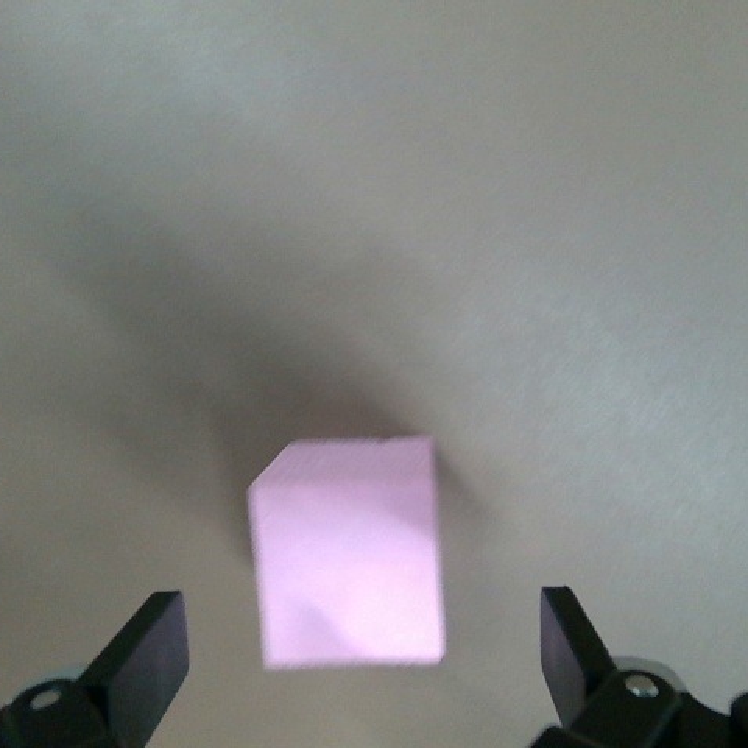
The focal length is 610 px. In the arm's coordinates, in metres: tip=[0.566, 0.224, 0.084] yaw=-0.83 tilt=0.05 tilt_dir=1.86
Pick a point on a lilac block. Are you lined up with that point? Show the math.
Lilac block: at (343, 510)
Going straight down, the gripper lands at: (375, 548)
Error right in the picture ≈ -0.010 m
Error up in the picture ≈ 0.012 m
Picture right, in the arm's axes = (cos(yaw), sin(yaw)) = (cos(-0.83), sin(-0.83)) = (0.675, -0.738)
Picture up, in the arm's axes = (-sin(yaw), cos(yaw)) = (0.738, 0.675)
Move = error right * picture right + error up * picture up = -0.010 * (0.675, -0.738) + 0.012 * (0.738, 0.675) = (0.002, 0.015) m
Goal = tip + move = (0.566, 0.224) + (0.002, 0.015) = (0.568, 0.239) m
Length of the move = sqrt(0.002^2 + 0.015^2) = 0.015 m
Lined up (within 0.02 m)? 0.015 < 0.02, so yes
